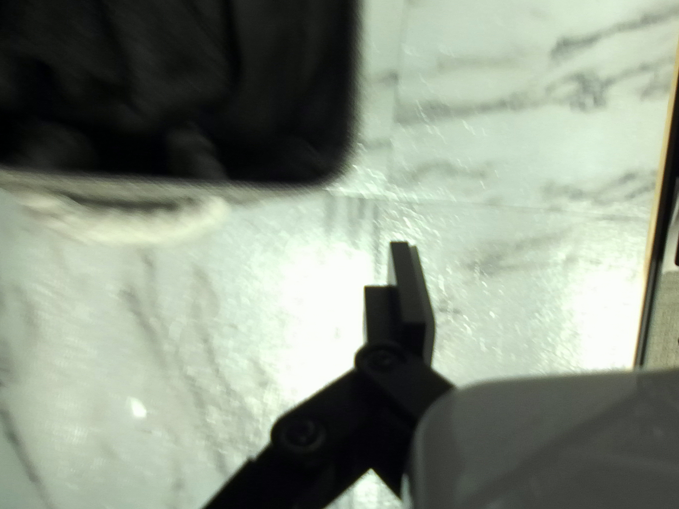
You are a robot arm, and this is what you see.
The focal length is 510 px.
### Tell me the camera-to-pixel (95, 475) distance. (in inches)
About 13.0 inches

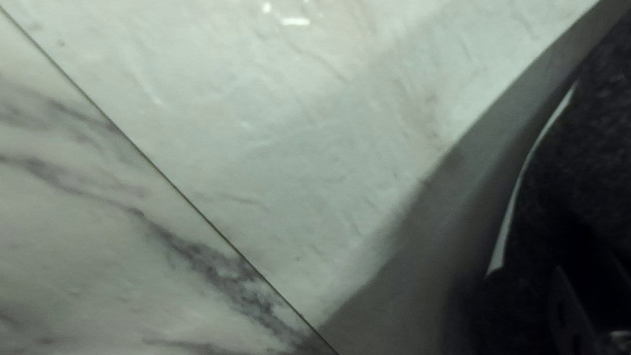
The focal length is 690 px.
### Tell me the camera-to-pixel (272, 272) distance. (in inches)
About 6.2 inches

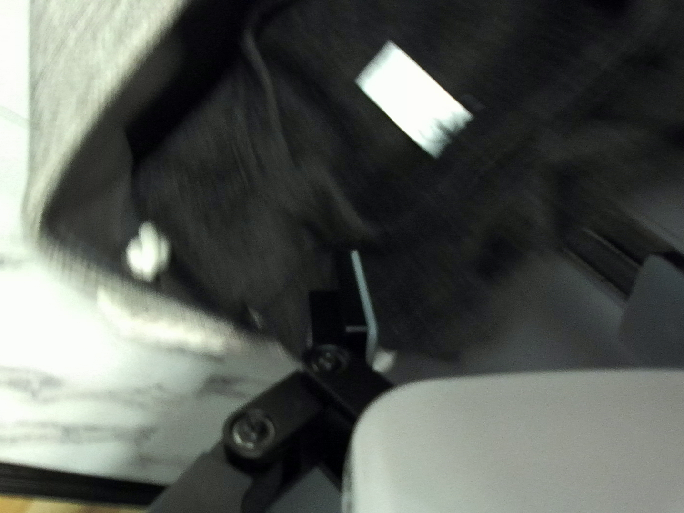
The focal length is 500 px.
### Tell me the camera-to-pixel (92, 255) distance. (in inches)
About 7.1 inches

